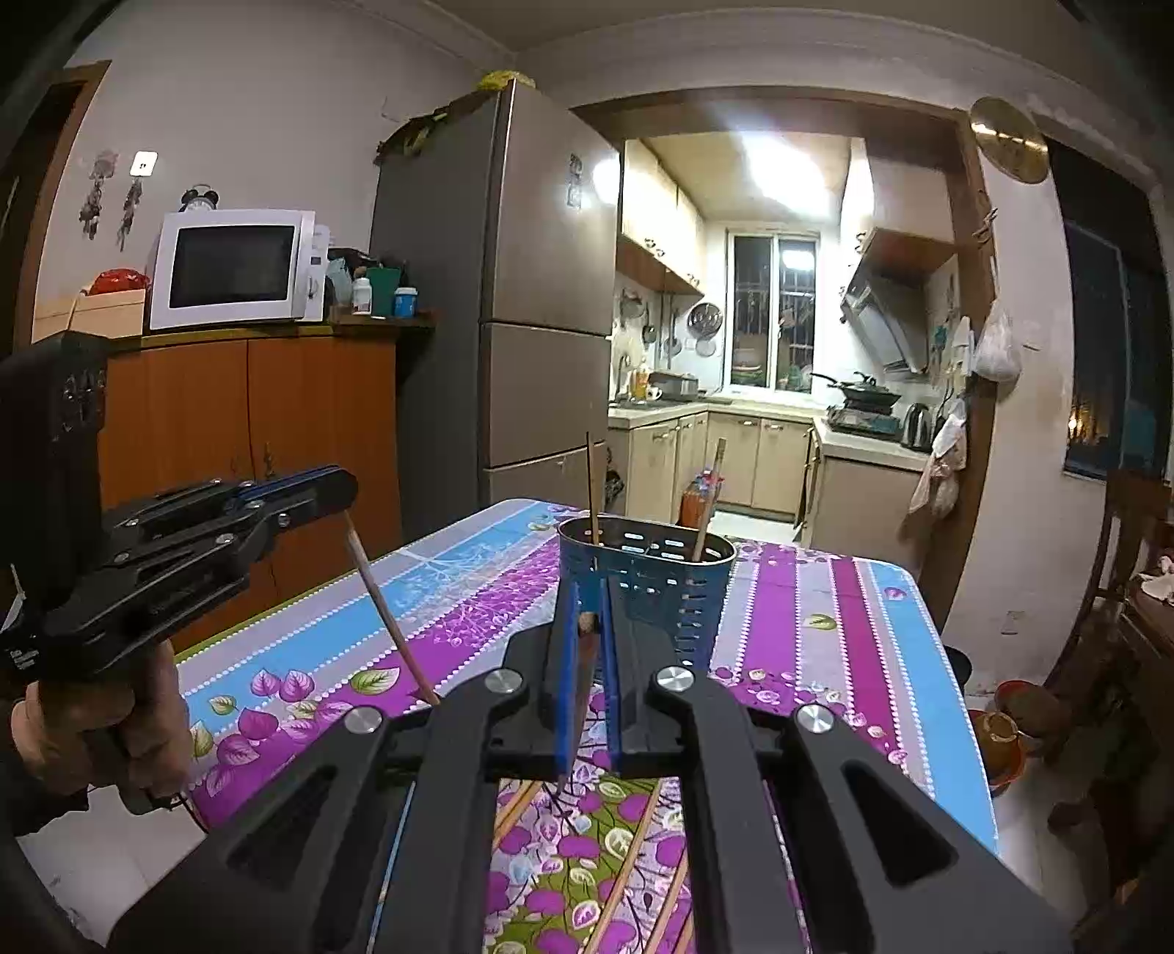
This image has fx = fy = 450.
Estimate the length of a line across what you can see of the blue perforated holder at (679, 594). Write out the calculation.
True span ≈ 14.2 cm
Opposite edges: (560, 568), (722, 606)
Span in the image = sqrt((722 - 560)^2 + (606 - 568)^2) = 166 px
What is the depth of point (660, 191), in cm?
223.0
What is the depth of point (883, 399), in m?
1.877
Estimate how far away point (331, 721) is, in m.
0.301
